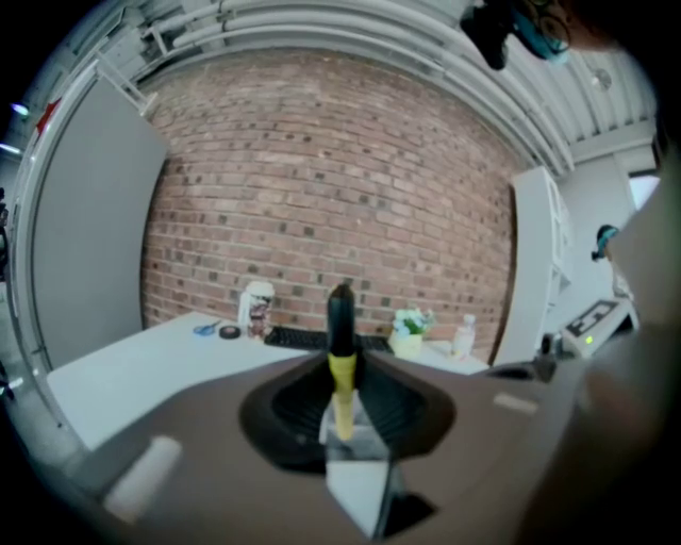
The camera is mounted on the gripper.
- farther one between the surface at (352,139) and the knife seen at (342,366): The surface at (352,139).
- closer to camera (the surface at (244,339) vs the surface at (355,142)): The surface at (244,339).
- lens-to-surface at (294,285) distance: 0.595 m.
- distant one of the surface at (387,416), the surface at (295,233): The surface at (295,233).
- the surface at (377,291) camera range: 0.647 m.
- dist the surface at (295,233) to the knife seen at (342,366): 0.565 m.
